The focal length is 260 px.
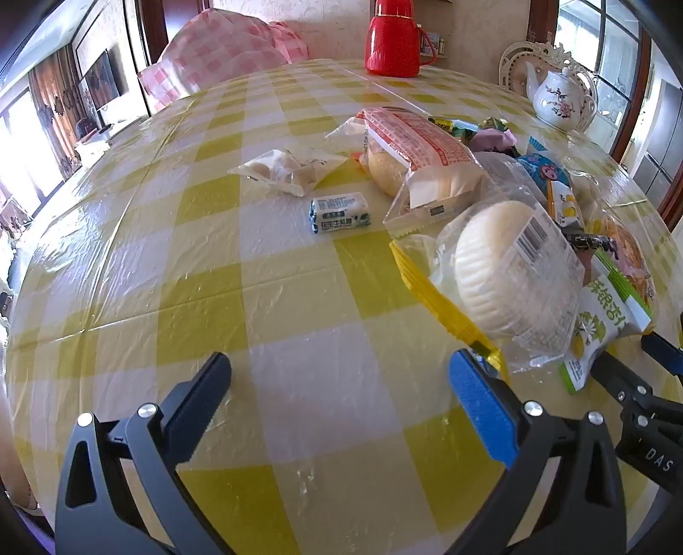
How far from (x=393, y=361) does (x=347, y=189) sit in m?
0.13

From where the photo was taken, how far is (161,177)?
223mm

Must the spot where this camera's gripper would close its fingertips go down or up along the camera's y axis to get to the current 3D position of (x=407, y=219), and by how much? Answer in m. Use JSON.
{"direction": "up", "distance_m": 0.070}

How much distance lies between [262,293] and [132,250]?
12.8 cm

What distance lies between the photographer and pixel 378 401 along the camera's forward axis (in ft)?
0.34

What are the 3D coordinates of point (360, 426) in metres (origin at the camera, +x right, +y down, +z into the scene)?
(0.008, 0.061, 0.098)

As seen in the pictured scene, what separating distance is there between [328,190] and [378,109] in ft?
0.25

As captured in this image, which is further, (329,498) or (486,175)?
(486,175)

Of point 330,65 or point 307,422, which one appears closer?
point 307,422

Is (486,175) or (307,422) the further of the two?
(486,175)

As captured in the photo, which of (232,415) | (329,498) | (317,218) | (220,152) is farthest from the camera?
(220,152)

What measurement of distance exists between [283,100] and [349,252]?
0.36m

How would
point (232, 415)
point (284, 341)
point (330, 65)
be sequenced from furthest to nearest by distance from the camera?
point (330, 65), point (284, 341), point (232, 415)

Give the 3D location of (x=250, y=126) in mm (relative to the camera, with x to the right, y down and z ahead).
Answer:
(-116, -199, 284)

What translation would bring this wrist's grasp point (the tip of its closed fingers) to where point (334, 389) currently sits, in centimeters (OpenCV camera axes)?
(-0.3, 1.3, -2.3)

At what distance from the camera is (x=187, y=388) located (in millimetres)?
76

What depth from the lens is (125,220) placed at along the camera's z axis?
183 millimetres

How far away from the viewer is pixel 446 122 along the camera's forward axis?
0.688 feet

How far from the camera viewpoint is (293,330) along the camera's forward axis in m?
0.12

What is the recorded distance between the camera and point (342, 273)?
14.4cm

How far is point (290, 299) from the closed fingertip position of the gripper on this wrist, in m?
0.04

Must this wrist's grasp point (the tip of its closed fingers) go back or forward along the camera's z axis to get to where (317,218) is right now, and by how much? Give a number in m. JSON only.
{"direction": "forward", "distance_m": 0.024}

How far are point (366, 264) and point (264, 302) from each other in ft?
0.20

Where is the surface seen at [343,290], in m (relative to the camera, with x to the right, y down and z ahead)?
(0.002, 0.005, 0.137)

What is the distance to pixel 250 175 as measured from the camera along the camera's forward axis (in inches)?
7.01

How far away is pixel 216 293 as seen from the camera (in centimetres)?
13.6

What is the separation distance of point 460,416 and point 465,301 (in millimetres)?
52
